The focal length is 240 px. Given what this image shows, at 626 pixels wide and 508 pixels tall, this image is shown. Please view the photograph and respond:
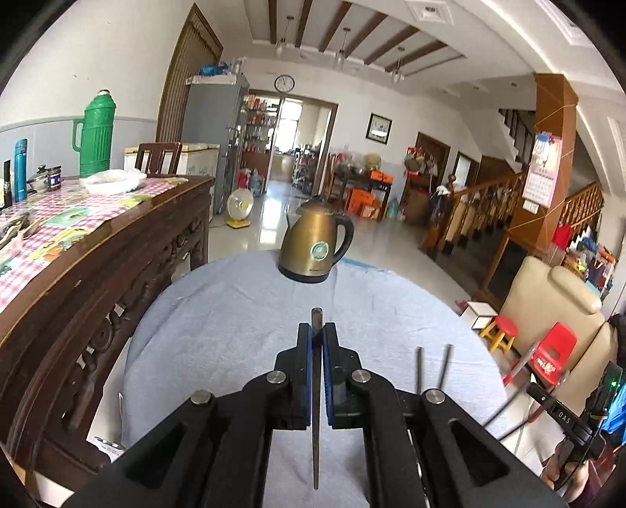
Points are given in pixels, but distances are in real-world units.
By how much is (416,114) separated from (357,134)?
55.40 inches

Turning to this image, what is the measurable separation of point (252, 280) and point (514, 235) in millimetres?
2314

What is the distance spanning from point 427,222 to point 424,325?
14.554ft

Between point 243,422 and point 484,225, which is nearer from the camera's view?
point 243,422

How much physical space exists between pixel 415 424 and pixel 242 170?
169.30 inches

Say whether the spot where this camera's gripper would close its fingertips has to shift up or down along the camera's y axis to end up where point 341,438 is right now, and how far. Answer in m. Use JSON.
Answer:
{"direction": "down", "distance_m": 0.215}

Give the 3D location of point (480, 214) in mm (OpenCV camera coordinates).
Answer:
(2479, -799, 2857)

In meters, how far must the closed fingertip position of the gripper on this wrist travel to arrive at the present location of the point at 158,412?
0.305

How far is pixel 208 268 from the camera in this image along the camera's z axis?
61.9 centimetres

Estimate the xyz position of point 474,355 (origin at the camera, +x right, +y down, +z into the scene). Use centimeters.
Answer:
(42.6, 23.0, 49.7)

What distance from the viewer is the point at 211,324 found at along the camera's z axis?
44.2 cm

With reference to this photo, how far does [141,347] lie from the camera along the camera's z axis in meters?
0.336

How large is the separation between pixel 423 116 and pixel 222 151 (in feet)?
13.431

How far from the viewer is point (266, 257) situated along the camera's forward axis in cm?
75.3

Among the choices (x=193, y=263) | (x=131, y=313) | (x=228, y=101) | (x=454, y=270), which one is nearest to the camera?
(x=131, y=313)

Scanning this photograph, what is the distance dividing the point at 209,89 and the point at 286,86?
2.060m

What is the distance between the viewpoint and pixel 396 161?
171.97 inches

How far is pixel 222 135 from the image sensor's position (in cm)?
229.2

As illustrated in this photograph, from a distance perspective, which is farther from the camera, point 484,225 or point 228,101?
point 484,225

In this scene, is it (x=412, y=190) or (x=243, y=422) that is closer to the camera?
(x=243, y=422)

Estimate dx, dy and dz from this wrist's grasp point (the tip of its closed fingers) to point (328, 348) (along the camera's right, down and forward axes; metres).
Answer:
(0.008, 0.003, -0.021)

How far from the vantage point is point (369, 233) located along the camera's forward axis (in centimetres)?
339.8

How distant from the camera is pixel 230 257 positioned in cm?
70.0

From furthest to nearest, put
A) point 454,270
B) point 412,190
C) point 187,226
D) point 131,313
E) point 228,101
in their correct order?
point 412,190 > point 454,270 > point 228,101 > point 187,226 > point 131,313

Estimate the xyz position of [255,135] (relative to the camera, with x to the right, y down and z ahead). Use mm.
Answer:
(-1040, -2429, 3835)

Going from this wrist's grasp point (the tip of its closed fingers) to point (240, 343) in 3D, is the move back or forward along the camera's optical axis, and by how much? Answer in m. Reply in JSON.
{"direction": "forward", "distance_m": 0.289}

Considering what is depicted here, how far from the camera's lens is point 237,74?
194.2 cm
